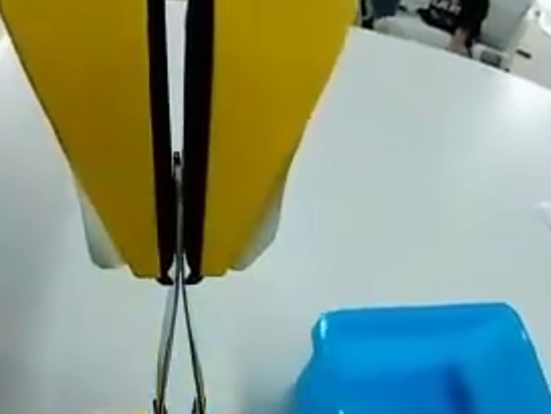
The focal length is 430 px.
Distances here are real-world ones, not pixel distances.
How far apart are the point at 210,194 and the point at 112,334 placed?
16.2 centimetres

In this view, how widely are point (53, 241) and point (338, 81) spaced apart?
1.220ft

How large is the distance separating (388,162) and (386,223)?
86 millimetres

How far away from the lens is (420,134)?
43.7cm

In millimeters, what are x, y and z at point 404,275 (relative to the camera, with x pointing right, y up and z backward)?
(87, -44, -273)

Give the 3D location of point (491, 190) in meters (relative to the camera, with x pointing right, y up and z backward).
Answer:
(0.219, 0.018, -0.391)

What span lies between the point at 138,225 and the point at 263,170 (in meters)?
0.020

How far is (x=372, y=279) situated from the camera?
0.865 feet

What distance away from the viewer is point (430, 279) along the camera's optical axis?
27.7 centimetres

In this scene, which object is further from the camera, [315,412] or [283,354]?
[283,354]

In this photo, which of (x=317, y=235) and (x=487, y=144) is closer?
(x=317, y=235)

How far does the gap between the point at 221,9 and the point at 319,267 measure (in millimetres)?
220

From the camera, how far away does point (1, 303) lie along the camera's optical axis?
0.600ft

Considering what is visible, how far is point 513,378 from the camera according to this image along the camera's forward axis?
18.5 cm

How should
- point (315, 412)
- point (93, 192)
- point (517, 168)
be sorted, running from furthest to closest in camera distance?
point (517, 168) > point (315, 412) > point (93, 192)

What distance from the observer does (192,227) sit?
6.4 cm

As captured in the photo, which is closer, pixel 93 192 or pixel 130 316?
pixel 93 192

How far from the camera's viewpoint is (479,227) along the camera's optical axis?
340mm

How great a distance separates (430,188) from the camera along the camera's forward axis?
1.186 feet

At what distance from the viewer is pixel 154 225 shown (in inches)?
2.33

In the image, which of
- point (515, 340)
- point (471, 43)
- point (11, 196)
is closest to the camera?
point (515, 340)

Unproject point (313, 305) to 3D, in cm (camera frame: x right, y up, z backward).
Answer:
(2.3, -5.5, -23.7)

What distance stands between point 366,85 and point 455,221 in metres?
0.228
